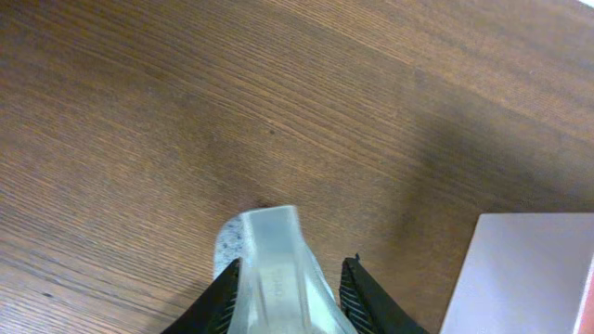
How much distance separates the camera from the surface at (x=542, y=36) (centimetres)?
30 centimetres.
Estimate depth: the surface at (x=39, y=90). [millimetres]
Around 230 millimetres.
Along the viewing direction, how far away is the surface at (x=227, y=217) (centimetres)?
Roughly 23 centimetres from the viewpoint.
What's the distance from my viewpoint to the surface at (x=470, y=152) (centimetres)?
Close to 26 centimetres.
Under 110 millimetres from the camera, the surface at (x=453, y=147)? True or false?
False
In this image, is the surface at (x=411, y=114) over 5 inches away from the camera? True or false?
True
